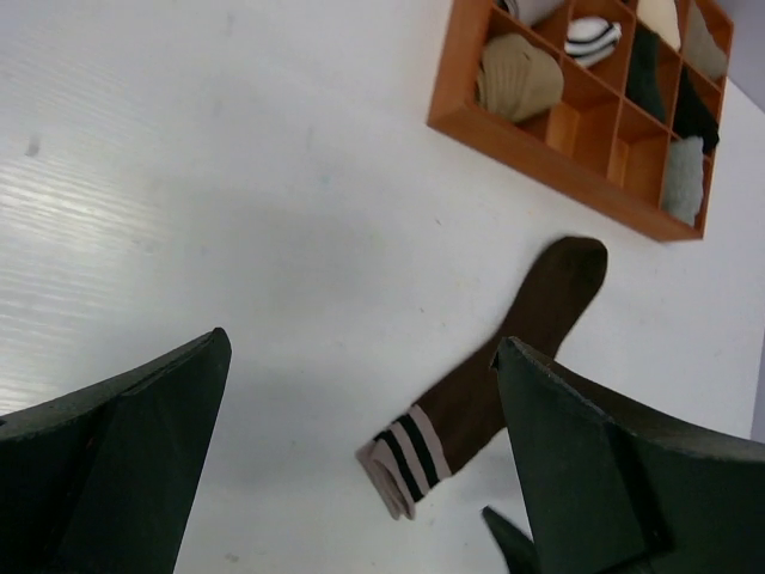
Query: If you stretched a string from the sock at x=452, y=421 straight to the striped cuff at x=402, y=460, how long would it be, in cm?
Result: 5.5 centimetres
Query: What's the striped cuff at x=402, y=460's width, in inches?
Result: 2.5 inches
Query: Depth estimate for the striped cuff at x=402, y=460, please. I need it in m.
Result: 0.375 metres
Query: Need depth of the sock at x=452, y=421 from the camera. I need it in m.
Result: 0.397 metres
